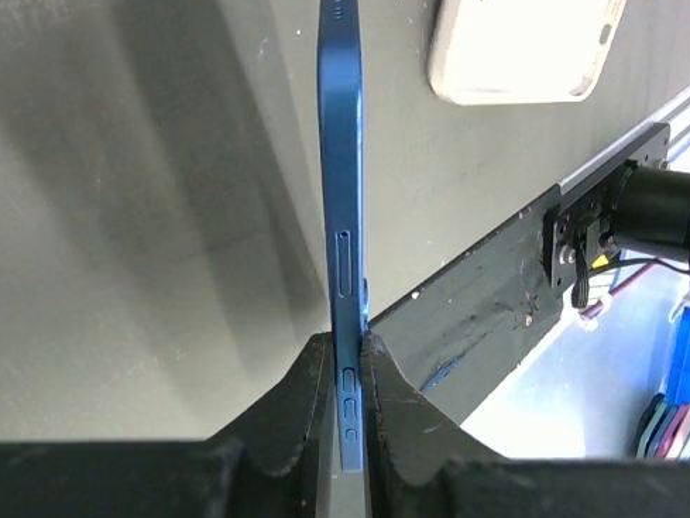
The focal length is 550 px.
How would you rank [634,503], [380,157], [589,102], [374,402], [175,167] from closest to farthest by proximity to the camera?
[634,503] < [374,402] < [175,167] < [380,157] < [589,102]

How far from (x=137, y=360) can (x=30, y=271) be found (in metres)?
0.046

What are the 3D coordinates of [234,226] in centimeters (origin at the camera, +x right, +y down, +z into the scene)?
(-3.8, -1.1, 19.1)

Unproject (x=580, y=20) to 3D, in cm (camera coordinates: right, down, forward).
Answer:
(13.3, -13.5, 31.4)

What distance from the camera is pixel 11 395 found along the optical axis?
0.153 m

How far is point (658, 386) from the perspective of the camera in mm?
755

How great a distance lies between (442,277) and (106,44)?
7.73 inches

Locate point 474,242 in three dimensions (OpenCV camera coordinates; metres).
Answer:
(0.072, -0.009, 0.309)

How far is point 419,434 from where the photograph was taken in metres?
0.081

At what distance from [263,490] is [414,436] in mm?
41

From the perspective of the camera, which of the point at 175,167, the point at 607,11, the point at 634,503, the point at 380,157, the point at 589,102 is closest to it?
the point at 634,503

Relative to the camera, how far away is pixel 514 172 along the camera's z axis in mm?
318

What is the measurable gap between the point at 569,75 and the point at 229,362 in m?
0.257

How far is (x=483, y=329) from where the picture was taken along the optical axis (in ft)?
1.103

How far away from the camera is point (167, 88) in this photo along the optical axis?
6.34 inches

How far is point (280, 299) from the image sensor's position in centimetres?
21.6

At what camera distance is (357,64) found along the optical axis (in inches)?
3.65

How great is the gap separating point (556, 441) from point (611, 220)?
222 mm

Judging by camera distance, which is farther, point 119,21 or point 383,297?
point 383,297

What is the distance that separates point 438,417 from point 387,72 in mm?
167

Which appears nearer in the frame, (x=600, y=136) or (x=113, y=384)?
(x=113, y=384)

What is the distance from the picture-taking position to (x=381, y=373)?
0.112 metres

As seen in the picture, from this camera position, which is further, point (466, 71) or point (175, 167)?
point (466, 71)
